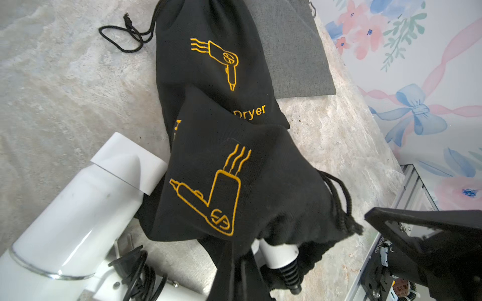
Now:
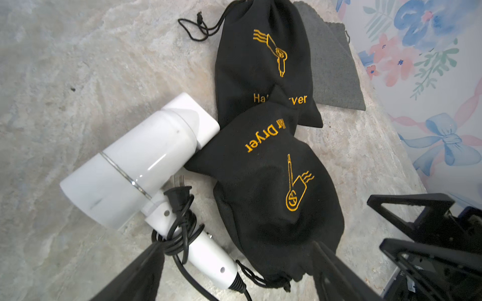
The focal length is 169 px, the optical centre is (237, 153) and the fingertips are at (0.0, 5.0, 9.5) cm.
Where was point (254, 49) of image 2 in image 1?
[195, 62]
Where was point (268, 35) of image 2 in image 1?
[209, 43]
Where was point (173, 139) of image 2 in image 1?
[103, 206]
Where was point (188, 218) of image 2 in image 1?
[142, 285]
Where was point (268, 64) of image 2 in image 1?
[215, 77]
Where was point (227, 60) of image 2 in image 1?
[166, 77]
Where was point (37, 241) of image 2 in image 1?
out of view
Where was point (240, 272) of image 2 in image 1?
out of view
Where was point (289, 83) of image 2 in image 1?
[243, 96]
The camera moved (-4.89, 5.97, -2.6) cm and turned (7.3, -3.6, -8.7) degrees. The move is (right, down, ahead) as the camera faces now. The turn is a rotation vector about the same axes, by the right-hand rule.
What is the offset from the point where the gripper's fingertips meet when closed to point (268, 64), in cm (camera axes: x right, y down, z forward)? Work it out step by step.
Match in image 1: (215, 77)
Lens distortion: small
Corrected for the turn = (215, 77) rotated by (-7.3, 3.6, 8.7) degrees = (236, 100)
Parallax in y = 100 − 64 = 36 px
Pixels from centre = 100 − 153 = -53 px
Depth = (focal length × move down − pixels from centre × move ahead) / parallax = (169 × 5.97 − (-53) × (-2.6)) / 36 = (1008.93 − 137.8) / 36 = 871.13 / 36 = 24.2 cm
Right of the camera ≈ 4.5 cm
Down from the camera ≈ -11.9 cm
From the fingertips = (right, down, depth) − fingertips = (4.5, -11.9, 24.2) − (0.0, 5.0, 9.5) = (4.5, -16.9, 14.7) cm
Would closing now pinch that exact spot? no
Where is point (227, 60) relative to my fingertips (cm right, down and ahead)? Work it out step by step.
Match in image 1: (166, 77)
Lens distortion: small
Corrected for the turn = (166, 77) rotated by (-7.3, 3.6, 8.7) degrees = (191, 95)
Parallax in x = 191 − 227 = -36 px
Pixels from centre = 191 − 237 = -46 px
Depth = (focal length × move right − pixels from centre × move ahead) / parallax = (169 × (-4.89) − (-46) × (-2.6)) / (-36) = (-826.41 − 119.6) / (-36) = -946.01 / (-36) = 26.3 cm
Right of the camera ≈ -1.6 cm
Down from the camera ≈ -13.6 cm
From the fingertips = (right, down, depth) − fingertips = (-1.6, -13.6, 26.3) − (0.0, 5.0, 9.5) = (-1.6, -18.6, 16.8) cm
Would closing now pinch that exact spot? no
